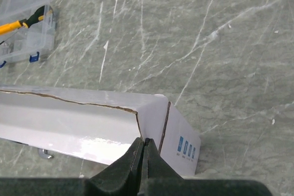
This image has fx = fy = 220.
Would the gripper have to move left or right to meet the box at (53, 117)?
left
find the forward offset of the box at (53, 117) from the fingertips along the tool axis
5.3 centimeters
